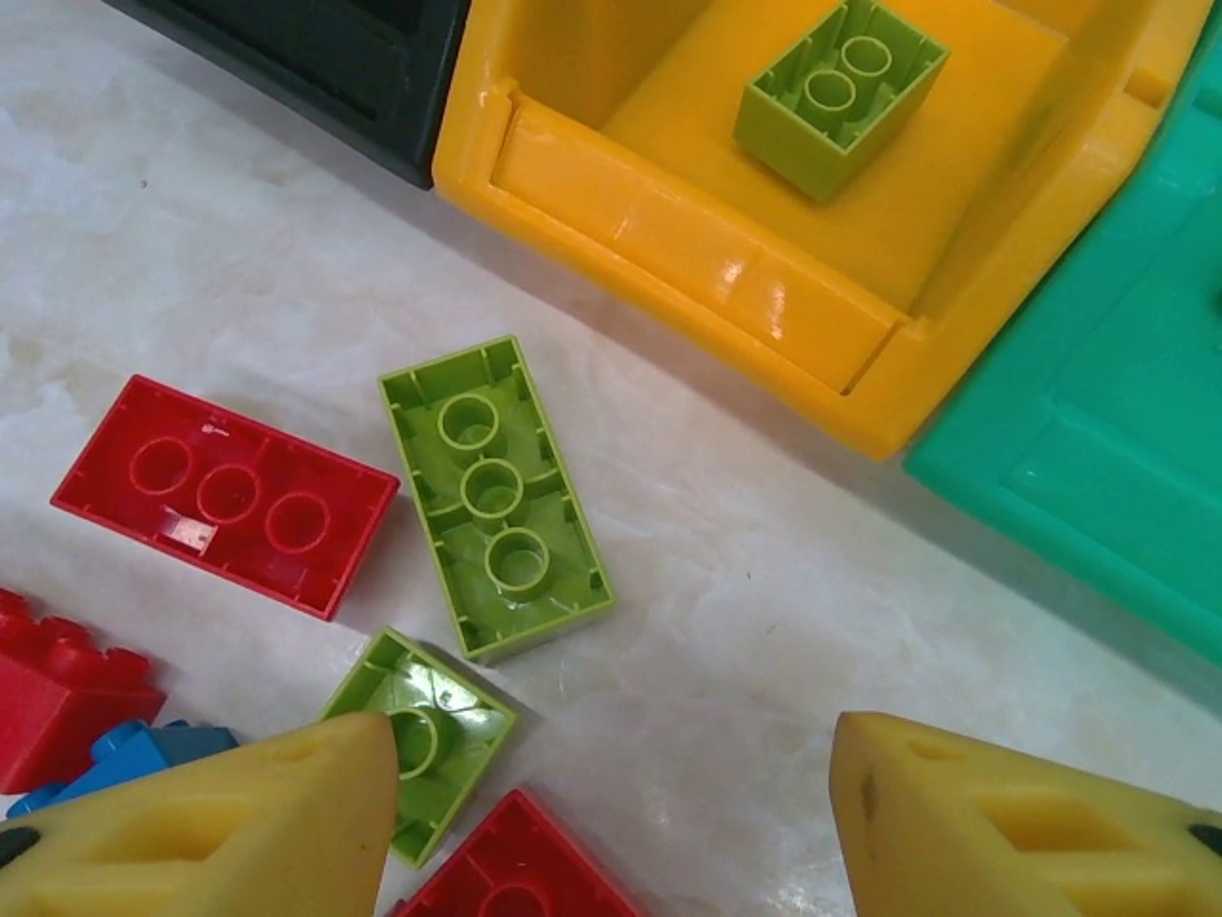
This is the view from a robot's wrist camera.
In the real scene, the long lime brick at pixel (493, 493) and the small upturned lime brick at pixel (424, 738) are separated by 2.0 inches, point to point.
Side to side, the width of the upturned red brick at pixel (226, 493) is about 1.3 inches.
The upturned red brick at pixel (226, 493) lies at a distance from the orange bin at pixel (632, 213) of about 4.1 inches.
